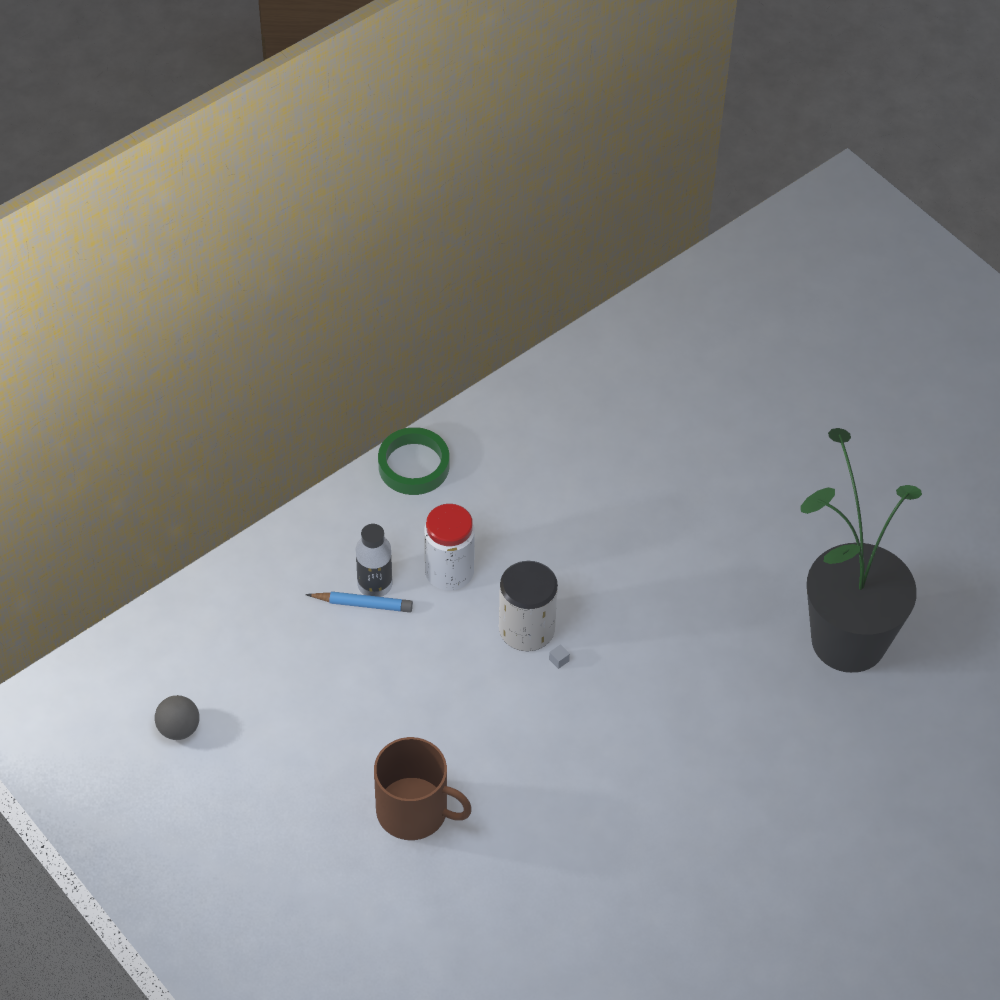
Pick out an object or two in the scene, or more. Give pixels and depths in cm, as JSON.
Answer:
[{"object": "block", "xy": [559, 656], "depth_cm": 323.5}, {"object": "jar", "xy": [449, 547], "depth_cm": 323.0}]

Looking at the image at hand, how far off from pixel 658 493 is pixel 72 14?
2.27 metres

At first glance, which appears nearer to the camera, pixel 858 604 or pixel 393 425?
pixel 858 604

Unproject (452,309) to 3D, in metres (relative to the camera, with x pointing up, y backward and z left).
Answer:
(0.297, -3.891, 0.074)

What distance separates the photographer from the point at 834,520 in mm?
3390

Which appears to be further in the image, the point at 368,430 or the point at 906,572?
the point at 368,430

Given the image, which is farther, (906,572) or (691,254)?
(691,254)

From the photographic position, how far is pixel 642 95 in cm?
384.2

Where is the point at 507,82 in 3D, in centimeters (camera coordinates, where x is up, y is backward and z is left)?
(59.8, -357.7, -1.1)

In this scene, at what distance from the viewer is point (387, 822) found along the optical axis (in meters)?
3.08

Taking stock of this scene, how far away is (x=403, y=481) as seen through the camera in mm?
3386

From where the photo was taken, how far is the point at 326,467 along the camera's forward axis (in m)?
3.96

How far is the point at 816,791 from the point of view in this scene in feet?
10.33

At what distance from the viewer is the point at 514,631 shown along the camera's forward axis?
3.23m

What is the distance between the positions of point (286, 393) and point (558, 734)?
816 mm

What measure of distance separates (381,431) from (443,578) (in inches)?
29.54

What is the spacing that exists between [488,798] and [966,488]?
0.81 metres

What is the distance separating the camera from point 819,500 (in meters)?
3.07
